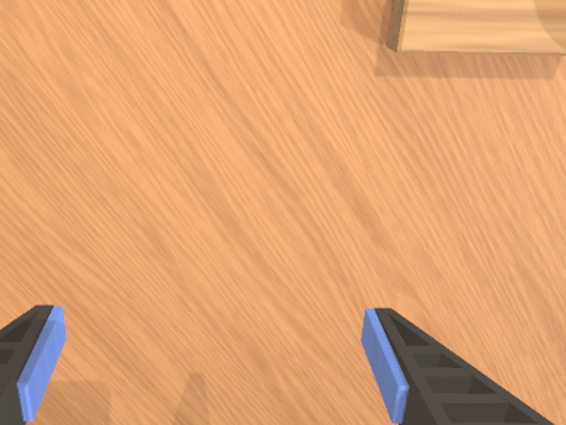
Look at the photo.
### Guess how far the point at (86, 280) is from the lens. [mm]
274mm

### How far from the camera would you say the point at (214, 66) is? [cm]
23.9cm

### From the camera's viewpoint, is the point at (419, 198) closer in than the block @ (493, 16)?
no

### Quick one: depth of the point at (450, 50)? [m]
0.232m

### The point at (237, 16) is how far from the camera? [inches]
9.1in

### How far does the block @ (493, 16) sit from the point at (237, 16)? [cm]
9.8cm

